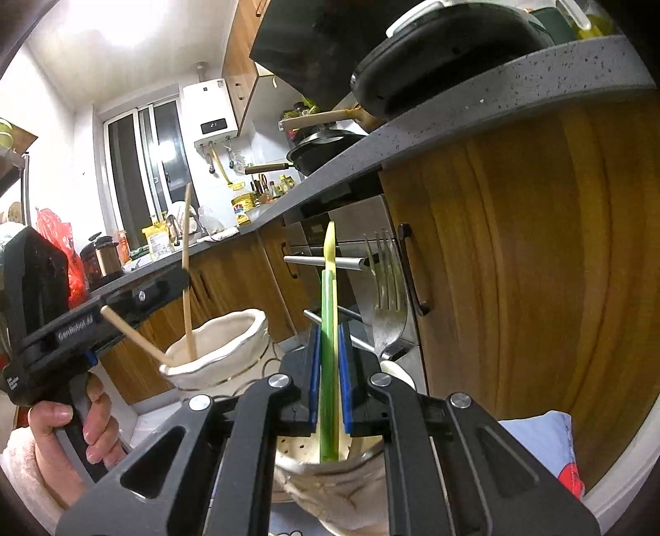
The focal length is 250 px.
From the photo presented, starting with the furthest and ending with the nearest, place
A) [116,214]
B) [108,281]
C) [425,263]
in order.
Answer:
[116,214], [108,281], [425,263]

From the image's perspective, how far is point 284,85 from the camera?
1148mm

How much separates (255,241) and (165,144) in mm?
1357

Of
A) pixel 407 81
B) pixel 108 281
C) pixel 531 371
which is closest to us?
pixel 407 81

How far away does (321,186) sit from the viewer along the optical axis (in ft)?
1.604

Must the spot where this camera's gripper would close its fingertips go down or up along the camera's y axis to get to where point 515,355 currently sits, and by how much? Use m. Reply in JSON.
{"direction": "down", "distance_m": 0.075}

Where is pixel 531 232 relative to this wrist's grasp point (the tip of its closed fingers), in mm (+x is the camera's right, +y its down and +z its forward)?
(206, -75, 64)

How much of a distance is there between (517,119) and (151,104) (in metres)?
2.563

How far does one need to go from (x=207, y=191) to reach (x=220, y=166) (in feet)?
0.709

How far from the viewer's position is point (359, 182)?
495mm

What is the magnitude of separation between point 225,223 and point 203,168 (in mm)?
490

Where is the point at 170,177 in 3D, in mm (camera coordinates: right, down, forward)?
(-1265, -755, 1670)

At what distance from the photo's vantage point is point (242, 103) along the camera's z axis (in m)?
1.332

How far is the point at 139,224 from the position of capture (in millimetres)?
1574

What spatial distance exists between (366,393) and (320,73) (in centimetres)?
128.4

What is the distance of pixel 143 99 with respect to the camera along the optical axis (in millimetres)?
1381

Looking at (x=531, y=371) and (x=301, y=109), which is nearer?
(x=531, y=371)

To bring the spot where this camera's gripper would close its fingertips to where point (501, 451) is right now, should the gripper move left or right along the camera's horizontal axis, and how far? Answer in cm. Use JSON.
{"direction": "right", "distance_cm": 4.6}

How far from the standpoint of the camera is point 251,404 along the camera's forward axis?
0.067m

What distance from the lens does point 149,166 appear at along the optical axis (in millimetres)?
1575

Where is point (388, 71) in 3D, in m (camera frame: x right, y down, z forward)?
(0.066, -0.215, 0.206)

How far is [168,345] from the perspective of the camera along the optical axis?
114.7cm

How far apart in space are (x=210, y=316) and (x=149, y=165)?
4.672ft

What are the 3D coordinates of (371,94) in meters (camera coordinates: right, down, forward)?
(0.053, -0.213, 0.250)

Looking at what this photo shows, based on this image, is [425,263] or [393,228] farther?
[393,228]

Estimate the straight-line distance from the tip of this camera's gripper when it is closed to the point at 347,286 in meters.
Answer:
0.504

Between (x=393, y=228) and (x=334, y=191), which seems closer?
(x=393, y=228)
